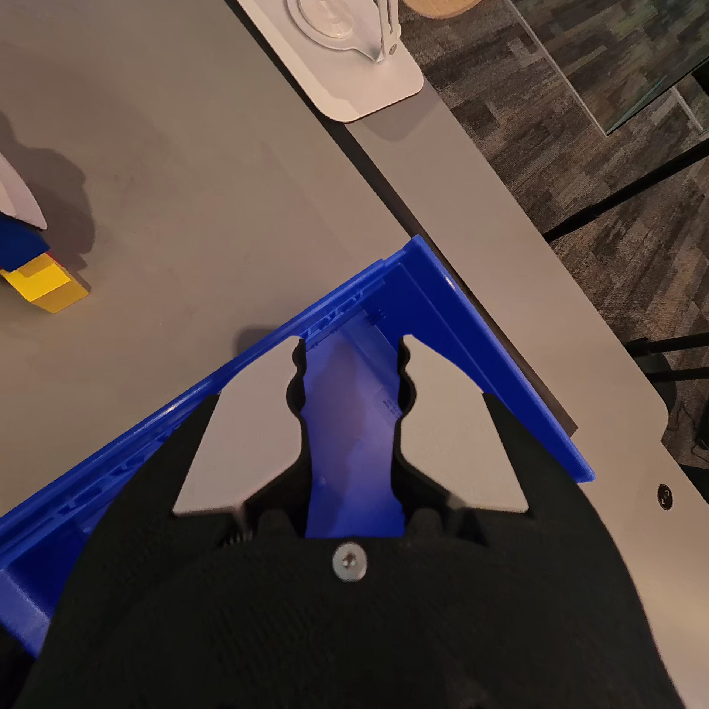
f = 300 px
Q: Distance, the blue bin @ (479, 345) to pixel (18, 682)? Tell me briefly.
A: Roughly 33.0 cm.
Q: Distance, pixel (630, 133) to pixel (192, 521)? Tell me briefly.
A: Roughly 317.2 cm.
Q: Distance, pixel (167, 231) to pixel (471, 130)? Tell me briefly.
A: Roughly 176.3 cm.
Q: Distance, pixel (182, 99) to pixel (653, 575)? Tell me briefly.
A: Roughly 77.0 cm.
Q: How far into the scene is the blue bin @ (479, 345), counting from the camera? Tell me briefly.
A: Roughly 21.1 cm from the viewpoint.
